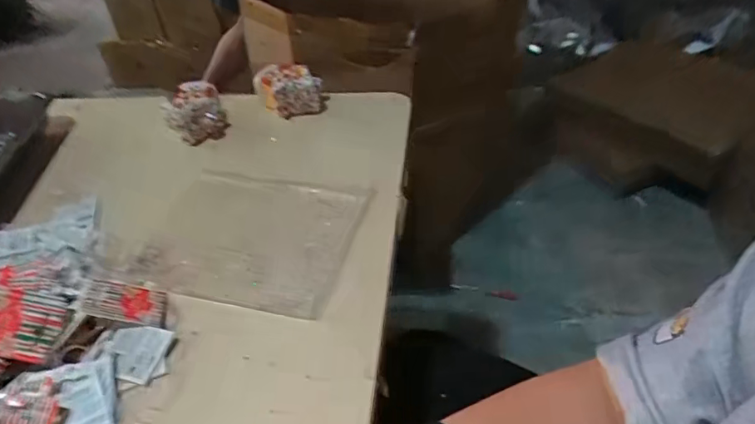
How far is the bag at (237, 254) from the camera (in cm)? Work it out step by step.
Endpoints: (101, 226), (346, 256)
Physical size ≈ 23.8 cm
Size in pixels = √((346 - 101)² + (256 - 226)²) = 247 px
Focal length ≈ 510 px
Distance from the camera = focal length · physical size / size in pixels = 510 · 23.8 / 247 = 49.1 cm
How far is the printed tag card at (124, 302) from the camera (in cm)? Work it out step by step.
Endpoints: (82, 295), (166, 311)
Physical size ≈ 7.1 cm
Size in pixels = √((166 - 82)² + (311 - 295)²) = 86 px
Distance from the camera = focal length · physical size / size in pixels = 510 · 7.1 / 86 = 42.1 cm
